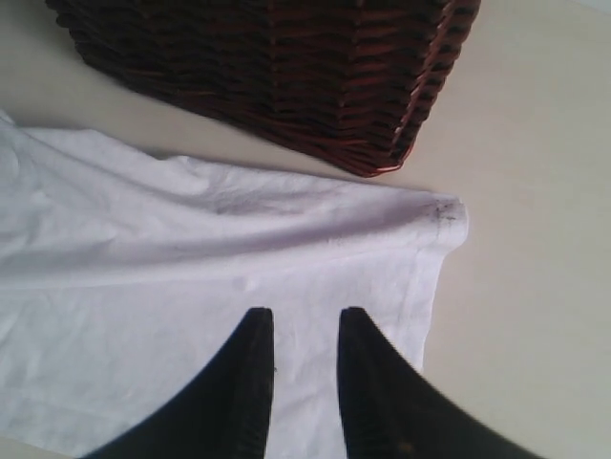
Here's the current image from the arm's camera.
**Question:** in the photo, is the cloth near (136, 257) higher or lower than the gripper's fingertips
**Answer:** Higher

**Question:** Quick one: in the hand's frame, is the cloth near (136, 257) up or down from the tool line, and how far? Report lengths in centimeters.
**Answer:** Down: 7.5 cm

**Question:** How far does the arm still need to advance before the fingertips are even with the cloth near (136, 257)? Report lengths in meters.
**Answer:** 0.203 m

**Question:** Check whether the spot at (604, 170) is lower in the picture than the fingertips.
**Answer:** No

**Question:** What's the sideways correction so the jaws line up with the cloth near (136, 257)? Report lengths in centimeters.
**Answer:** Left: 11.6 cm

